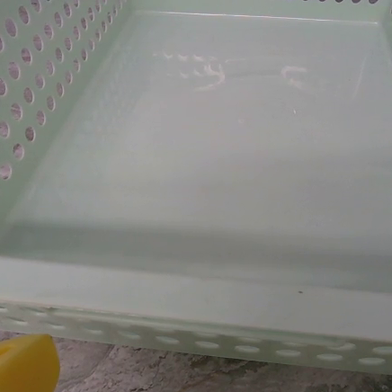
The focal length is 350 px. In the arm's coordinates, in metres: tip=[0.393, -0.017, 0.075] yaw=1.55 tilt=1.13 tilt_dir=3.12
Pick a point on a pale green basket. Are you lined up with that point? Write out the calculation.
Pale green basket: at (225, 305)
Where the gripper would land, going straight down: (229, 348)
Offset right in the image: about -0.001 m
Offset up in the image: about 0.004 m
Image right, in the arm's axes = (cos(yaw), sin(yaw)) = (cos(1.55), sin(1.55)) = (0.021, 1.000)
Image up, in the arm's axes = (-sin(yaw), cos(yaw)) = (-1.000, 0.021)
Move = offset right * image right + offset up * image up = -0.001 * (0.021, 1.000) + 0.004 * (-1.000, 0.021) = (-0.004, -0.001) m
Target = tip + move = (0.393, -0.017) + (-0.004, -0.001) = (0.389, -0.018) m
Distance to move = sqrt((-0.004)^2 + (-0.001)^2) = 0.004 m
Lined up (within 0.02 m)? 0.004 < 0.02, so yes
